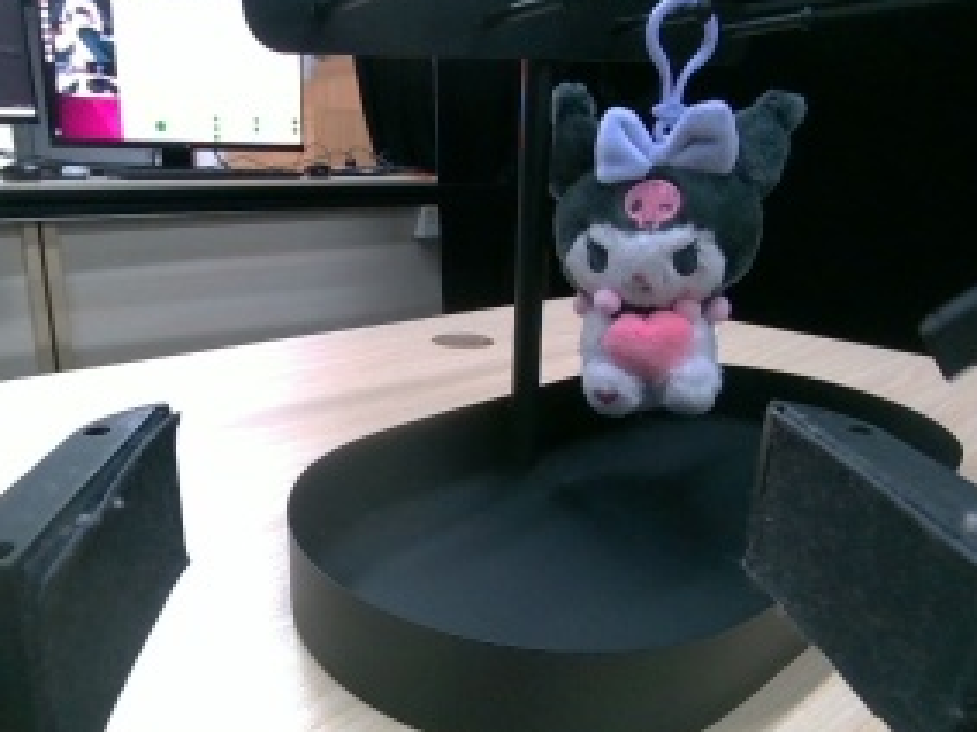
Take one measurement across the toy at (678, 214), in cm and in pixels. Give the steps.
Real size ≈ 8.1 cm
Endpoints: (550, 175), (758, 239)
Size in the image = √((758 - 550)² + (239 - 175)²) = 218 px
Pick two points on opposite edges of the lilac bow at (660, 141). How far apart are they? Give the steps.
Real size ≈ 4.6 cm
Endpoints: (600, 146), (738, 136)
Size in the image = √((738 - 600)² + (146 - 136)²) = 138 px
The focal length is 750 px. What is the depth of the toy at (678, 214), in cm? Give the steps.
Depth = focal length · real size / size in the image = 750 · 8.1 / 218 = 27.9 cm
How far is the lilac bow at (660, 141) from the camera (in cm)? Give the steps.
Depth = focal length · real size / size in the image = 750 · 4.6 / 138 = 25.0 cm
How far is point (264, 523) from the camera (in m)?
0.29
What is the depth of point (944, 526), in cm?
6.6
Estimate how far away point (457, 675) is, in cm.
17.6
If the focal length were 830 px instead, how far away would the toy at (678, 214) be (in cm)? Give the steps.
Depth = focal length · real size / size in the image = 830 · 8.1 / 218 = 30.8 cm
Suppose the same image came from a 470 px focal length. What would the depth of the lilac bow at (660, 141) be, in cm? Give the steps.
Depth = focal length · real size / size in the image = 470 · 4.6 / 138 = 15.7 cm
